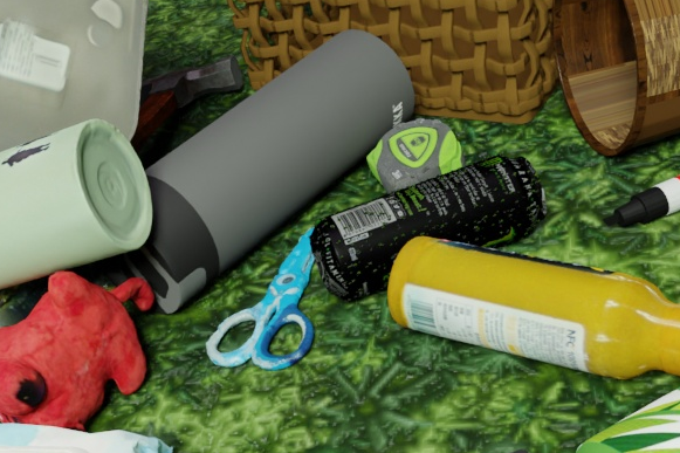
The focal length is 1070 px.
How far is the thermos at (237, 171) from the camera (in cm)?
72.1
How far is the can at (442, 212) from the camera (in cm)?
64.4
